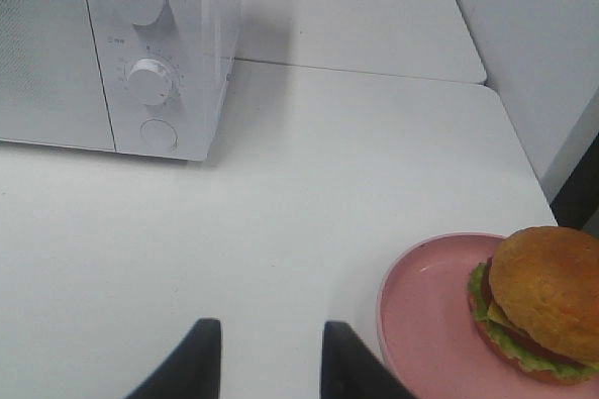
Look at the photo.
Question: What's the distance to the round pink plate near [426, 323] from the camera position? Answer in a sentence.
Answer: By my estimate, the round pink plate near [426, 323] is 379mm from the camera.

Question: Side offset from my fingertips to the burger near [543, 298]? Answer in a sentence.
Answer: Laterally, the burger near [543, 298] lies away from the gripper tips by 162mm to the right.

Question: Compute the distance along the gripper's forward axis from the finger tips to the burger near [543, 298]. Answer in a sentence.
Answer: Counting only the direction the gripper points, the burger near [543, 298] is ahead of the jaw tips by 163mm.

